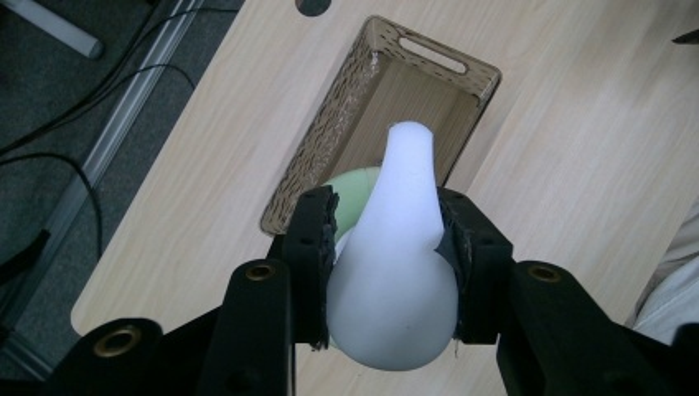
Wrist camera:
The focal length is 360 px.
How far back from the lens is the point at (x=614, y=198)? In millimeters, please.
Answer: 409
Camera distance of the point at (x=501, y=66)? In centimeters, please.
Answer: 43
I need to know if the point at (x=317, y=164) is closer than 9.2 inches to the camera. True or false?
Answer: false
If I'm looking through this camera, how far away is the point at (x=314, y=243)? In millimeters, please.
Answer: 80
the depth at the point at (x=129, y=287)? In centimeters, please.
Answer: 48
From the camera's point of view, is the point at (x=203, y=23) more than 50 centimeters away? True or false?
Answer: true
